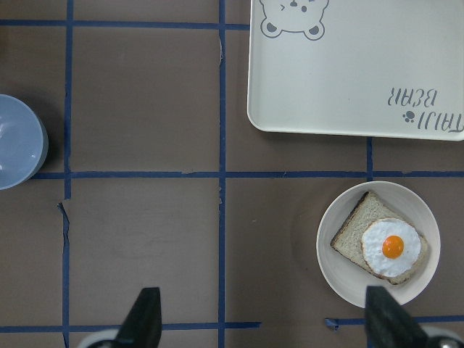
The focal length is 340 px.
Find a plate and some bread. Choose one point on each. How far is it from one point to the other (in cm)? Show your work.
Plate: pixel (345, 277), depth ≈ 53.2 cm
Bread: pixel (370, 209), depth ≈ 52.4 cm
Difference in the image plane ≈ 11.3 cm
Depth difference = 53.2 - 52.4 = 0.8 cm
Straight-line distance = √(difference in the image plane² + depth difference²) = √(11.3² + 0.8²) = 11.3 cm
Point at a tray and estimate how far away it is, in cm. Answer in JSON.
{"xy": [371, 68], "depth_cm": 55.0}
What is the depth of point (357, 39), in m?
0.549
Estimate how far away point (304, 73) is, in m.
0.543
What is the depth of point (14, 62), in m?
0.520
